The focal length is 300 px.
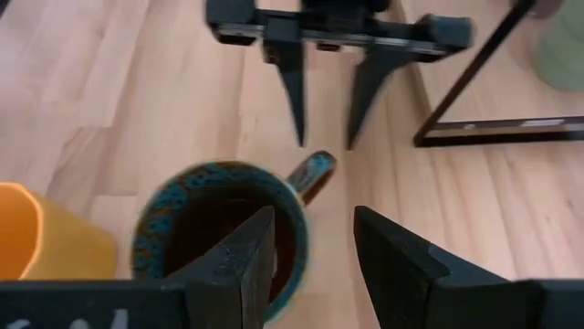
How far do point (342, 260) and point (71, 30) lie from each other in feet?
1.434

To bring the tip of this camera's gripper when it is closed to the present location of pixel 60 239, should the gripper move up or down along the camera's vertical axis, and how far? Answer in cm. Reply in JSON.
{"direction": "down", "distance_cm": 3.0}

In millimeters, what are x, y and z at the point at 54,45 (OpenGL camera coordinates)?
(-299, 153, -371)

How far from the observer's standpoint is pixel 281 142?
0.309 meters

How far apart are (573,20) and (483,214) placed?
0.172 meters

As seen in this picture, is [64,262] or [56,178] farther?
[56,178]

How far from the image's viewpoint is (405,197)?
282mm

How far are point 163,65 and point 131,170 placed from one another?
137 millimetres

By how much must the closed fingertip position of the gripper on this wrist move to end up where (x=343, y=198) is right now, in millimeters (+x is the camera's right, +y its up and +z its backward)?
(41, -13, -174)

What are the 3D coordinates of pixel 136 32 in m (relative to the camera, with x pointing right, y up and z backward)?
(-0.198, 0.172, -0.377)

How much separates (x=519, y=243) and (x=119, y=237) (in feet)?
1.197

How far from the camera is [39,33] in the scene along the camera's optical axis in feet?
1.246

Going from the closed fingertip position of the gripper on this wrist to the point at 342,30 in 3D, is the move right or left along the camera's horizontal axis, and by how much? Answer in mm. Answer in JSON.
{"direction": "right", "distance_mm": 27}

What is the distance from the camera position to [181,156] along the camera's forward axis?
30.4 cm

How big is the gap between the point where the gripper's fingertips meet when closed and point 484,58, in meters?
0.166

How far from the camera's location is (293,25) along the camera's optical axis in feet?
0.646

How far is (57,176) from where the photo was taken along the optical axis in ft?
0.976

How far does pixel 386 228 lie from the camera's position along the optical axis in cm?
8.5

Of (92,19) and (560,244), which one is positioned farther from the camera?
(92,19)

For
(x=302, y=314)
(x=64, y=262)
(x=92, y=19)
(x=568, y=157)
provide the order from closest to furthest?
(x=64, y=262)
(x=302, y=314)
(x=568, y=157)
(x=92, y=19)

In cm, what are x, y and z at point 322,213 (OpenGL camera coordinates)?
(3.0, -4.4, -27.8)

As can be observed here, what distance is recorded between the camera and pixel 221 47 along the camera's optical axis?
1.193 feet

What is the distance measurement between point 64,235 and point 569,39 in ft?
1.360

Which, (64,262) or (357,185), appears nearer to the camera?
(64,262)

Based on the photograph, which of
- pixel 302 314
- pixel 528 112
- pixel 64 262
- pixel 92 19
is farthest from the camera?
pixel 92 19

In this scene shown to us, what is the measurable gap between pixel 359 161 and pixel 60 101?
1.123 feet

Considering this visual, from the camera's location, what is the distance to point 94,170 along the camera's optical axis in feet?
0.983
